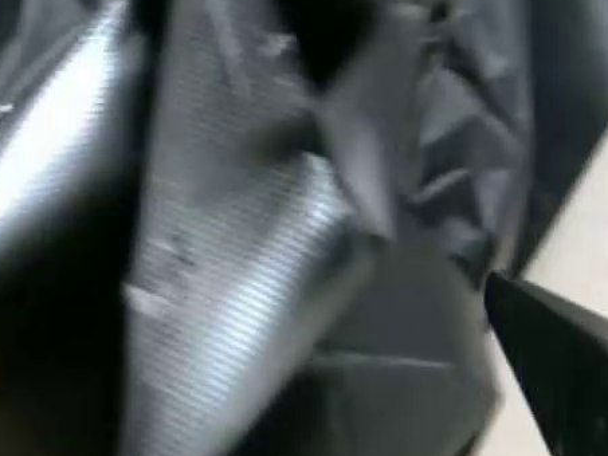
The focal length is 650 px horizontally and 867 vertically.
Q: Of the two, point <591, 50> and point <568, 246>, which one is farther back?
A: point <568, 246>
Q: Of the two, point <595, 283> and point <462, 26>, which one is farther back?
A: point <595, 283>
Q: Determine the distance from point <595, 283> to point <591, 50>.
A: approx. 8.8 cm
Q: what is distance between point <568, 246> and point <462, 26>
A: approx. 10.4 cm
